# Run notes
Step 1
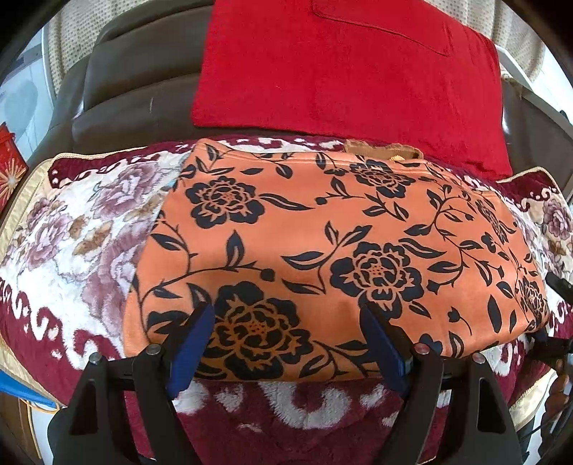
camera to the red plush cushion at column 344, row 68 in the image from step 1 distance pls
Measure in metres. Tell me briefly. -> Depth: 0.349 m.
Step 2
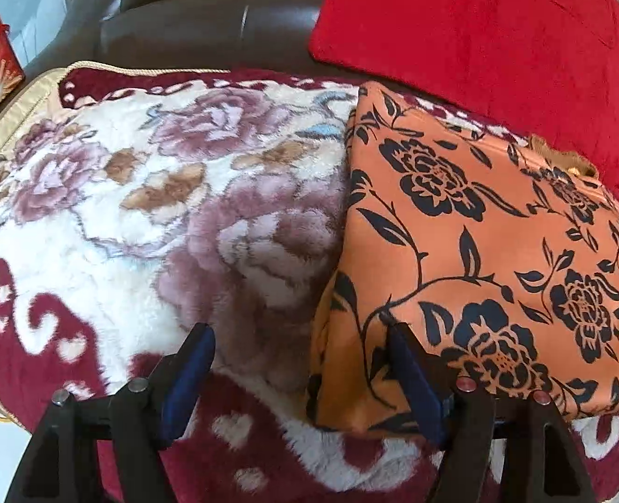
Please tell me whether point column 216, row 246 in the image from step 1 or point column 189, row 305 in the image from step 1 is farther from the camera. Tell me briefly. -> It would be point column 216, row 246 in the image from step 1.
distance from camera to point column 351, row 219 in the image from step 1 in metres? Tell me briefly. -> I'd say 0.195 m.
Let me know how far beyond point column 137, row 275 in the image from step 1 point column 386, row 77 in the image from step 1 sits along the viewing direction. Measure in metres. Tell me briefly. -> Just about 0.212 m.
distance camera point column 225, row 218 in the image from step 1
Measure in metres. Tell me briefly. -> Roughly 0.184 m.
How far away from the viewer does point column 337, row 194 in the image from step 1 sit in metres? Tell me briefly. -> Maybe 0.214 m.
